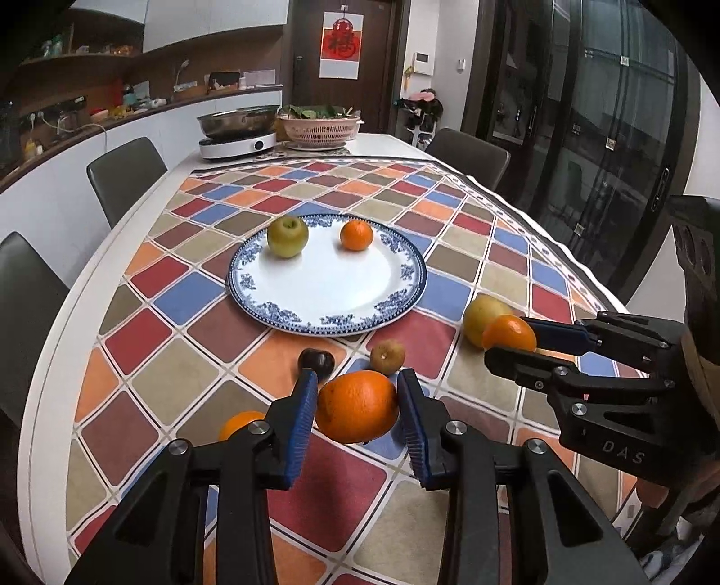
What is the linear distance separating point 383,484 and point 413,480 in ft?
0.067

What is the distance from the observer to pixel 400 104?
1782 mm

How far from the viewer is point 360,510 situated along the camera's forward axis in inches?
5.41

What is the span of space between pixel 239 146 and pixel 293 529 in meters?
0.807

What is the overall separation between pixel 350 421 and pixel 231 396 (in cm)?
12.8

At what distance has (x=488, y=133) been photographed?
155.7cm

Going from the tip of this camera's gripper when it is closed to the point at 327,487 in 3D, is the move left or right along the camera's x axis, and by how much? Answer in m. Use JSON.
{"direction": "left", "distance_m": 0.018}

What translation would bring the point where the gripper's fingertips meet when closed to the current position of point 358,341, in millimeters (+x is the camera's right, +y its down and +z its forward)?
(2, -4, 106)

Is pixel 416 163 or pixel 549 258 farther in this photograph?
pixel 416 163

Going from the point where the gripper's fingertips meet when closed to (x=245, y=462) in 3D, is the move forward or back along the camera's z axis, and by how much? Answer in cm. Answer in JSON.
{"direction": "back", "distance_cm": 6.9}

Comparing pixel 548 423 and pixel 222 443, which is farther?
pixel 548 423

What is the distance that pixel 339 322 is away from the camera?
23.5 cm

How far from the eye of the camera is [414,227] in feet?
1.310

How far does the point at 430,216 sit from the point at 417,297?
237 mm

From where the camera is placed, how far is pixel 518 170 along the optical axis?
53.67 inches

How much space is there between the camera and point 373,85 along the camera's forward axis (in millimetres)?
1819

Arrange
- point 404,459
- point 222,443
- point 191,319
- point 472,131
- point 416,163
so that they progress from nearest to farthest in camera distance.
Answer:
point 222,443, point 404,459, point 191,319, point 416,163, point 472,131

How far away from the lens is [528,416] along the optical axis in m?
0.188

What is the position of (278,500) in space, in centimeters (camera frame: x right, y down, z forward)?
(-4.9, 12.2, 13.7)

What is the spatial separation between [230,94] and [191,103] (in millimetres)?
279

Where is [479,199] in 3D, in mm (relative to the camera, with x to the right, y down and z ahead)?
(275, -241, 548)

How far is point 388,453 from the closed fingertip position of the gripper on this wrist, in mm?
78

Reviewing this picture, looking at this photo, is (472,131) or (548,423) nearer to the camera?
(548,423)

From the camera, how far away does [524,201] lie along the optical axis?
4.516 ft

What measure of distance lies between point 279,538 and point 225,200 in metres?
0.504

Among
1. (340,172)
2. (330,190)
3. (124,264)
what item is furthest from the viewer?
(340,172)

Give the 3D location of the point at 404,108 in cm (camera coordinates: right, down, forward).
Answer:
(38.0, -156.7, 177.1)
